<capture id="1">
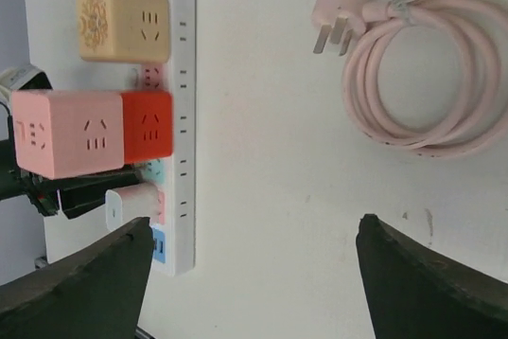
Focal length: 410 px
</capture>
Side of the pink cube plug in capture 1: left.
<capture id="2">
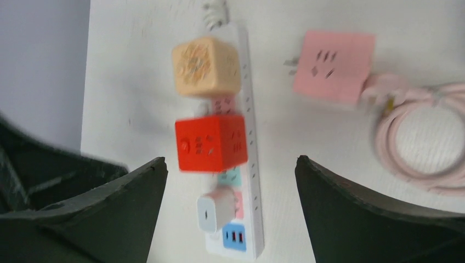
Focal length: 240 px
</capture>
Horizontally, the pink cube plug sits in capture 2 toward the right.
